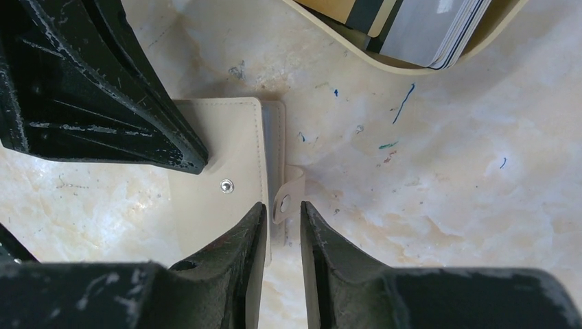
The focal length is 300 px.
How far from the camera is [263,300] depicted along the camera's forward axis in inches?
9.23

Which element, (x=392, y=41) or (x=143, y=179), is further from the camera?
(x=143, y=179)

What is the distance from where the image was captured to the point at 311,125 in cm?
18.5

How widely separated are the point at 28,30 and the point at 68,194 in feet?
0.60

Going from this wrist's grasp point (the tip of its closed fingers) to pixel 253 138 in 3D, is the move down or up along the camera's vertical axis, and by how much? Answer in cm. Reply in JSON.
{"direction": "up", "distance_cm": 3.6}

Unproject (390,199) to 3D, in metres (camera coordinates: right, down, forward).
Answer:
(0.063, 0.021, 0.189)

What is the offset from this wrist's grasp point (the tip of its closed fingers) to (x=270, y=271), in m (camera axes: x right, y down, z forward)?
(-0.012, 0.059, 0.075)

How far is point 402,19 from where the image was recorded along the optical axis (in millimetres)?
135

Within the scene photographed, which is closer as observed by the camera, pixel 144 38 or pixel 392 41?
pixel 392 41

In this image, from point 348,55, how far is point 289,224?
117mm

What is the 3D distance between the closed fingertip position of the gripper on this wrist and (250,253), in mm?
65

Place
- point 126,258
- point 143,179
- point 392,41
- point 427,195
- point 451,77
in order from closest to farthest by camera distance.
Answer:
point 392,41 → point 451,77 → point 427,195 → point 143,179 → point 126,258

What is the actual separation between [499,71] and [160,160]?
0.614 ft

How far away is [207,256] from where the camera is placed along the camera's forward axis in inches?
3.15

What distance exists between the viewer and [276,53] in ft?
0.58

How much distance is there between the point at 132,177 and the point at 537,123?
0.27m

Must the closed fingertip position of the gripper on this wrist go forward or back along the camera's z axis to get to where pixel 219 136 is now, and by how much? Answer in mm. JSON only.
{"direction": "forward", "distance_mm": 20}

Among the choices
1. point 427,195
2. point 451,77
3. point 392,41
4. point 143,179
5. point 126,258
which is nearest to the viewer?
point 392,41

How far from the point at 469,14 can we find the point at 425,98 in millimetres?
62

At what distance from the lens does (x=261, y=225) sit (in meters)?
0.12

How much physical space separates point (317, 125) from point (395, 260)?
0.347 feet

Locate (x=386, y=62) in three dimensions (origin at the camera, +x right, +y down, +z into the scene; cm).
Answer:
(4.1, -4.6, 12.9)

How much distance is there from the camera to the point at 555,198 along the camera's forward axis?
0.555 ft

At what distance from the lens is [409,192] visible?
18.5cm

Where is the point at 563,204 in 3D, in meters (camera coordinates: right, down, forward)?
(0.157, 0.022, 0.169)

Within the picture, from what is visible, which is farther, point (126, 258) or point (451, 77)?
point (126, 258)

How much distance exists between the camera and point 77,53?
0.10 metres
